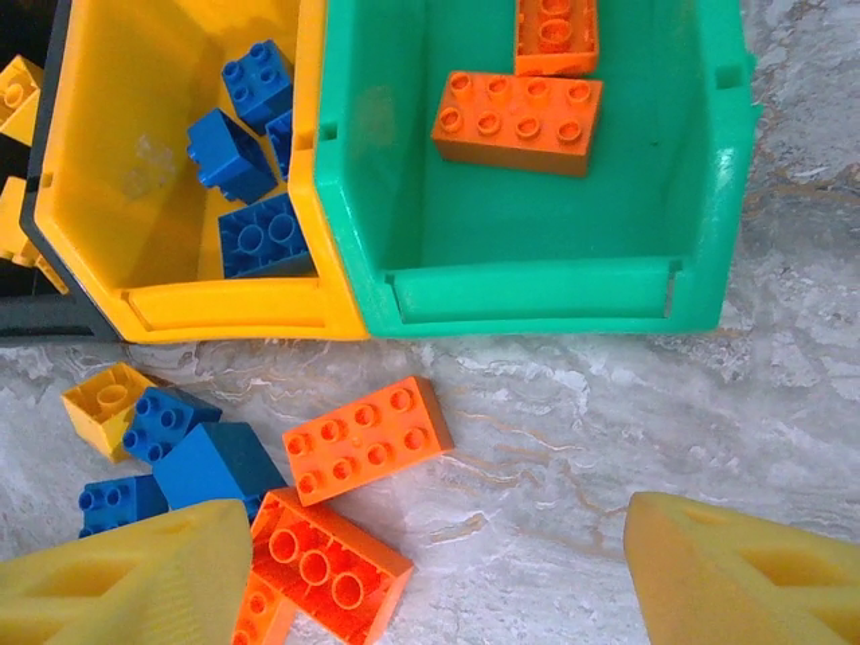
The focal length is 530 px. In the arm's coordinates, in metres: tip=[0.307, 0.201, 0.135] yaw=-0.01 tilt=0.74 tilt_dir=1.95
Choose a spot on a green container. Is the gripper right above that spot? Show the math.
Green container: at (524, 289)
Spot straight below the gripper: (539, 480)
Error right in the picture ≈ 0.005 m, after correcting for the viewing angle (in raw pixels, the point is left of the landing spot)
Error up in the picture ≈ 0.064 m
Picture right, in the arm's axes = (cos(yaw), sin(yaw)) = (cos(-0.01), sin(-0.01)) = (1.000, -0.010)
Picture up, in the arm's axes = (-sin(yaw), cos(yaw)) = (0.010, 1.000)
Move = error right * picture right + error up * picture up = 0.005 * (1.000, -0.010) + 0.064 * (0.010, 1.000) = (0.006, 0.064) m
New position = tip + move = (0.307, 0.201) + (0.006, 0.064) = (0.313, 0.265) m
Distance to move = sqrt(0.006^2 + 0.064^2) = 0.064 m
Lined up (within 0.02 m)? 0.064 >= 0.02, so no
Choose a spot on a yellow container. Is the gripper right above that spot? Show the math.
Yellow container: at (229, 303)
Spot straight below the gripper: (539, 480)
Error right in the picture ≈ -0.113 m
Error up in the picture ≈ 0.072 m
Picture right, in the arm's axes = (cos(yaw), sin(yaw)) = (cos(-0.01), sin(-0.01)) = (1.000, -0.010)
Picture up, in the arm's axes = (-sin(yaw), cos(yaw)) = (0.010, 1.000)
Move = error right * picture right + error up * picture up = -0.113 * (1.000, -0.010) + 0.072 * (0.010, 1.000) = (-0.112, 0.073) m
New position = tip + move = (0.307, 0.201) + (-0.112, 0.073) = (0.195, 0.274) m
Distance to move = sqrt((-0.112)^2 + 0.073^2) = 0.134 m
Lined up (within 0.02 m)? 0.134 >= 0.02, so no
